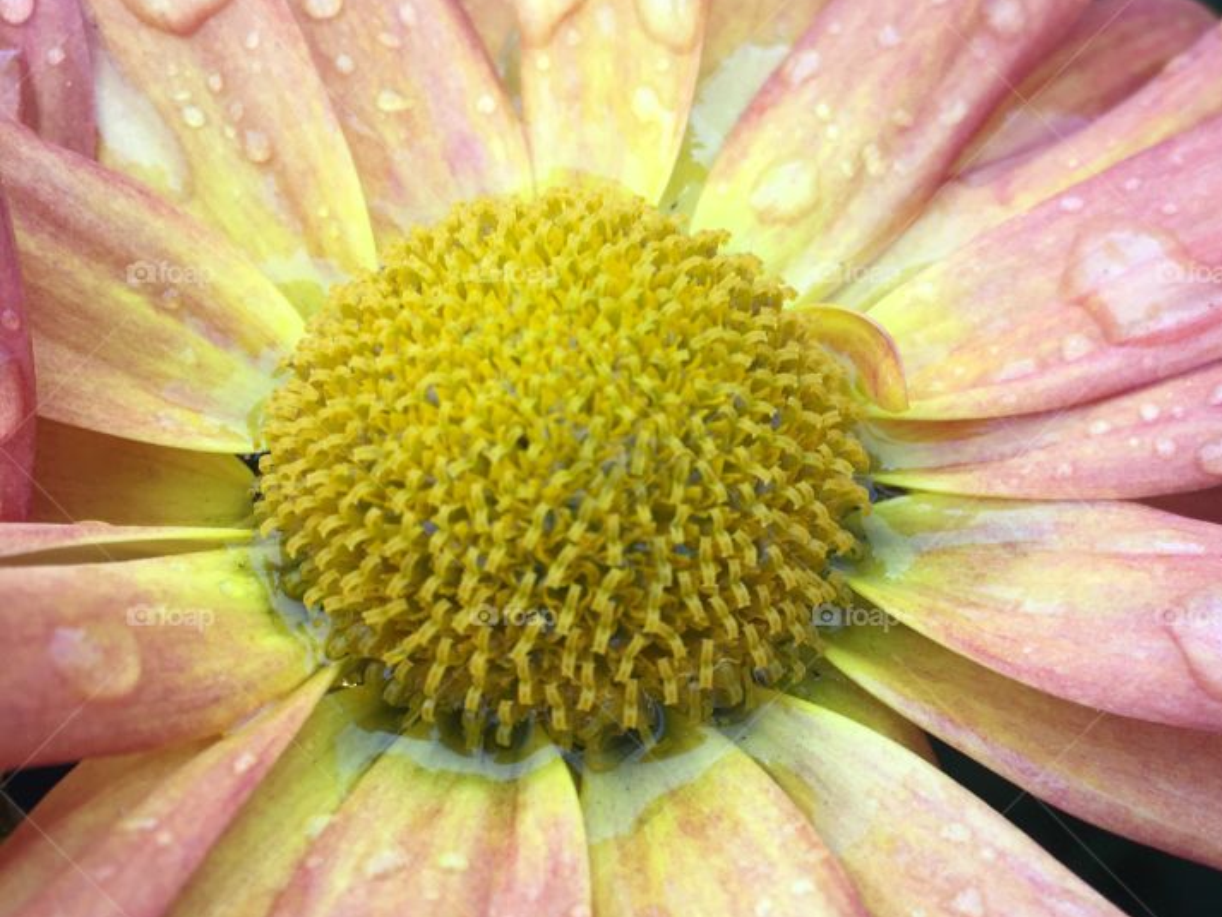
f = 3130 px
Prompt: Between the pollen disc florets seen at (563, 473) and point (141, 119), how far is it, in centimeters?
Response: Best guess: 2.1 cm.

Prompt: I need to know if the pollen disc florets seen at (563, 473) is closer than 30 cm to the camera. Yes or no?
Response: Yes

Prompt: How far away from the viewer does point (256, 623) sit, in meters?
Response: Estimated at 0.104 m.

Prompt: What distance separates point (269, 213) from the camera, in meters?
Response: Estimated at 0.112 m.

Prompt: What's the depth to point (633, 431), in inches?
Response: Somewhere near 4.1 in.

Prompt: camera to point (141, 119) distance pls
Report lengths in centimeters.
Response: 11.0 cm.

